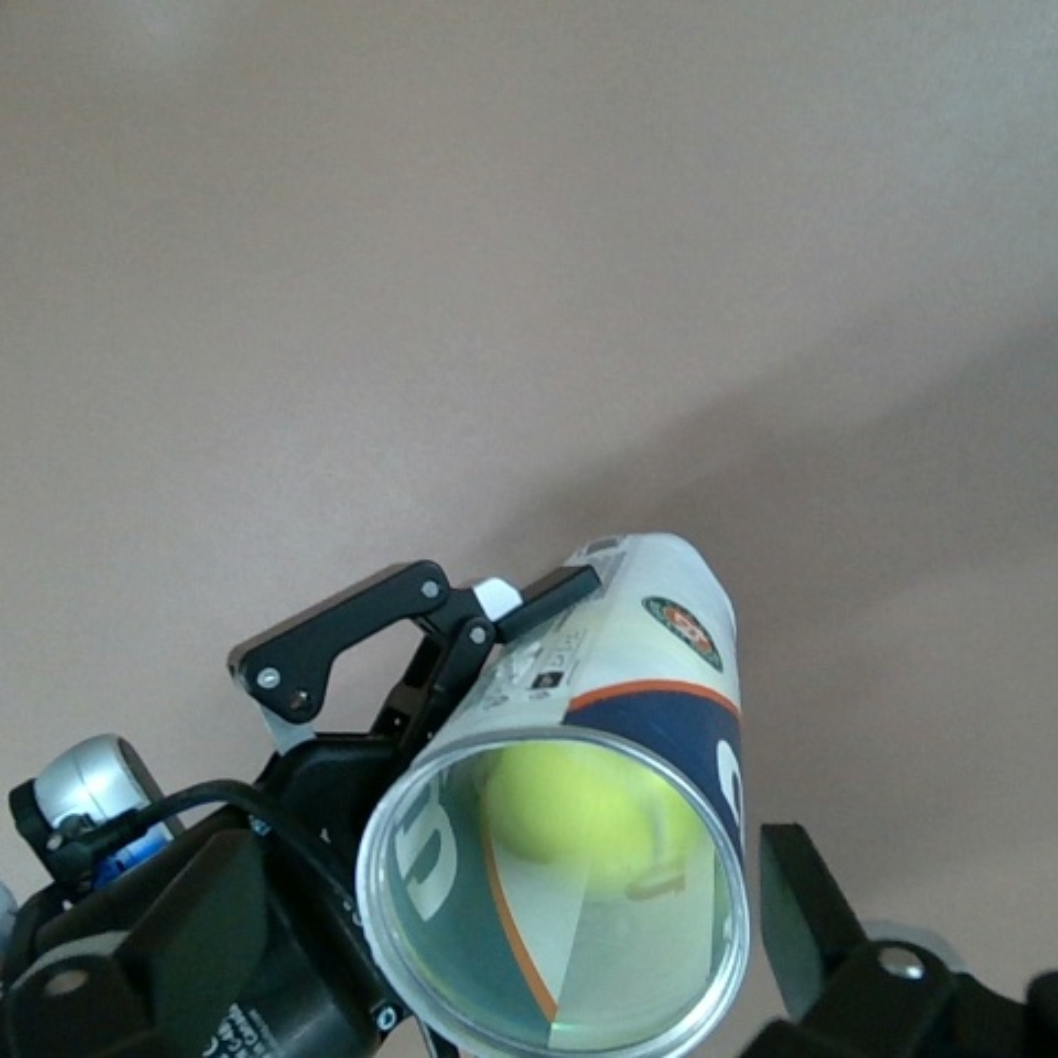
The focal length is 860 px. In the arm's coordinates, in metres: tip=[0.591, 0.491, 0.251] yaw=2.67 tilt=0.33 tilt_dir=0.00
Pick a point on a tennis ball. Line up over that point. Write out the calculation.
Tennis ball: at (560, 803)
Where the gripper would land: (577, 734)
Gap right in the picture ≈ -0.003 m
Gap up in the picture ≈ -0.017 m
Picture right, in the arm's axes = (cos(yaw), sin(yaw)) = (cos(2.67), sin(2.67)) = (-0.891, 0.454)
Picture up, in the arm's axes = (-sin(yaw), cos(yaw)) = (-0.454, -0.891)
Move = gap right · picture right + gap up · picture up = -0.003 · (-0.891, 0.454) + (-0.017) · (-0.454, -0.891) = (0.010, 0.014) m
Goal = tip + move = (0.591, 0.491) + (0.010, 0.014) = (0.601, 0.505) m
Length of the move = √(0.010² + 0.014²) = 0.017 m
Lined up to begin with (within 0.02 m)? 0.017 < 0.02, so yes
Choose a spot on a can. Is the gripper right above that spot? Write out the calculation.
Can: at (552, 860)
Where the gripper would land: (577, 734)
Gap right in the picture ≈ -0.004 m
Gap up in the picture ≈ -0.030 m
Picture right, in the arm's axes = (cos(yaw), sin(yaw)) = (cos(2.67), sin(2.67)) = (-0.891, 0.454)
Picture up, in the arm's axes = (-sin(yaw), cos(yaw)) = (-0.454, -0.891)
Move = gap right · picture right + gap up · picture up = -0.004 · (-0.891, 0.454) + (-0.030) · (-0.454, -0.891) = (0.017, 0.025) m
Goal = tip + move = (0.591, 0.491) + (0.017, 0.025) = (0.608, 0.516) m
Length of the move = √(0.017² + 0.025²) = 0.030 m
Lined up (within 0.02 m)? 0.030 ≥ 0.02, so no
